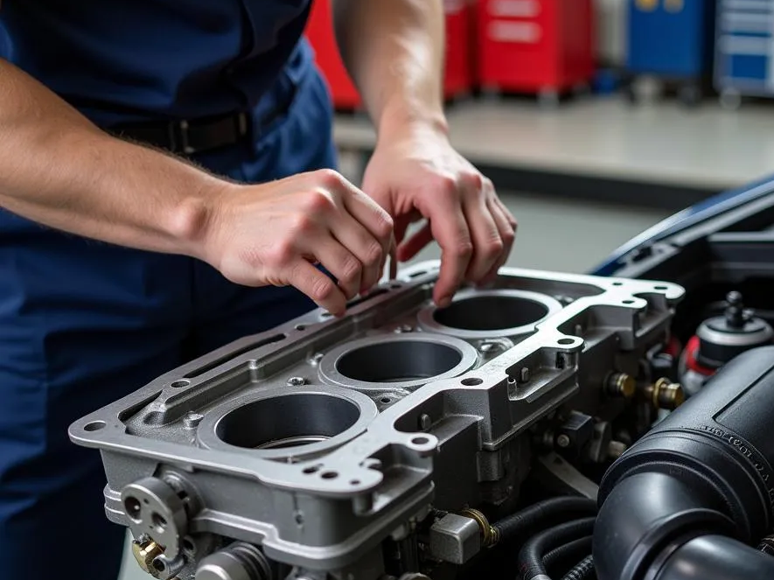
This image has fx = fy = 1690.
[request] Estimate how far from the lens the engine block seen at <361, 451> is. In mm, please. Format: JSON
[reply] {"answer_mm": 1043}
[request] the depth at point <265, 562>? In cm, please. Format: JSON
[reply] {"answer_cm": 104.2}
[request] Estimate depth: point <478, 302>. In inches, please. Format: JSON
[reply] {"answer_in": 53.9}
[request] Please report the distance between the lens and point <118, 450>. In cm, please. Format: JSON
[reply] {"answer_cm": 109.0}
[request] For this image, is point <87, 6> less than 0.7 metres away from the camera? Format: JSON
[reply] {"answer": false}
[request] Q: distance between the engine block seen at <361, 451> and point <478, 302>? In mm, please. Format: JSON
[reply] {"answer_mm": 351}
